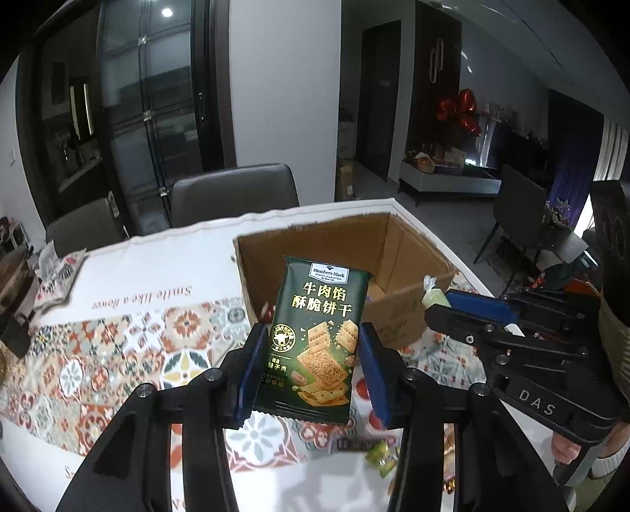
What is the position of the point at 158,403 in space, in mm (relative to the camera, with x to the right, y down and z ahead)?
(-55, 49, 64)

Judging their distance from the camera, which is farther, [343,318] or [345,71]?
[345,71]

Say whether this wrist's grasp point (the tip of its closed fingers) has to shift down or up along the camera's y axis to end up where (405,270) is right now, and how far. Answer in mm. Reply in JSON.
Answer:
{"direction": "up", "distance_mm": 31}

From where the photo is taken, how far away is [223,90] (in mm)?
930

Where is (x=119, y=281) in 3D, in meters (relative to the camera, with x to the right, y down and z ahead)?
(-0.454, 0.032, 0.436)

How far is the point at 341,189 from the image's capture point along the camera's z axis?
154.7 centimetres

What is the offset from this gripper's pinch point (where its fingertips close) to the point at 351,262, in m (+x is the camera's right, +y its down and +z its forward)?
(0.062, -0.043, 0.252)

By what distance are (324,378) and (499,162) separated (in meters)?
3.983

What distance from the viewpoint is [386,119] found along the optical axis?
2431 mm

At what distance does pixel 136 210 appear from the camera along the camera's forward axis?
4.214 ft

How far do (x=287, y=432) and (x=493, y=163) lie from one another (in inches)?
152.90

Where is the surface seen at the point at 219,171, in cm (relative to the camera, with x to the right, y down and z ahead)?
(-26.9, -28.2, 63.1)

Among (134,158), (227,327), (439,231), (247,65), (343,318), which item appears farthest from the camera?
(439,231)

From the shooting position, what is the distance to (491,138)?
7.337 ft

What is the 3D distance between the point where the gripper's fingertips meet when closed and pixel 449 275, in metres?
0.191

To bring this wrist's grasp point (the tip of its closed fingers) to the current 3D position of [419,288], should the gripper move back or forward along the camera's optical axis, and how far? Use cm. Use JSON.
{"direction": "forward", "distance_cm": 9.7}

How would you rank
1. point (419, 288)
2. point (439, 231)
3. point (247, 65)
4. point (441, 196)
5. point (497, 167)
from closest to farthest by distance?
point (419, 288)
point (247, 65)
point (439, 231)
point (441, 196)
point (497, 167)

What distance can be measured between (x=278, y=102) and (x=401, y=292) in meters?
1.260

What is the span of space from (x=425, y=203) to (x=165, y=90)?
2538 millimetres

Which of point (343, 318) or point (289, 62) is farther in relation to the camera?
point (289, 62)

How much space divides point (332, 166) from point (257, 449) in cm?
146.6

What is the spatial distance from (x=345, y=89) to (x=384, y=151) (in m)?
1.255

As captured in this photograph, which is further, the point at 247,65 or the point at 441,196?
the point at 441,196

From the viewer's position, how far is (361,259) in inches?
15.17

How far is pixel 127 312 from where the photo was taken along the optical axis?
37.4 cm

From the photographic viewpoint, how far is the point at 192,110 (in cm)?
101.7

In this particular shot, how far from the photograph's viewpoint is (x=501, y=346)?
0.299ft
